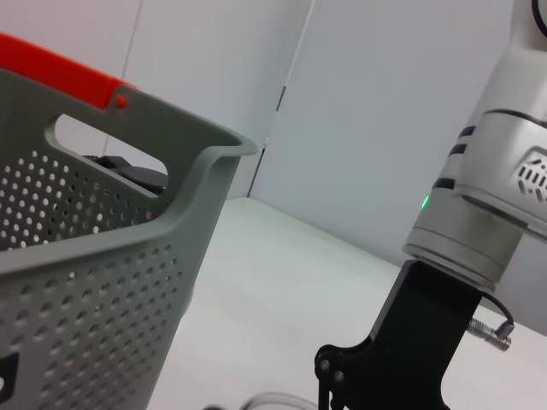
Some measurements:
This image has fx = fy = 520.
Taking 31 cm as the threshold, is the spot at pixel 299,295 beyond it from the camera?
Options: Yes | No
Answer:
Yes
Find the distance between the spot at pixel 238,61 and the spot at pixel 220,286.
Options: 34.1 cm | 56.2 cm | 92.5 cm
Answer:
34.1 cm
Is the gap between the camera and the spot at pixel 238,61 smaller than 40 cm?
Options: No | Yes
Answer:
No
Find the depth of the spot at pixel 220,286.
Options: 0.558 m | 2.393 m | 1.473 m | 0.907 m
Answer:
0.558 m
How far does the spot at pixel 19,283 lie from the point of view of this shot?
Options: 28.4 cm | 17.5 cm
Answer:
17.5 cm
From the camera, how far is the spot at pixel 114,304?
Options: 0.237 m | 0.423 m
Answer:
0.237 m
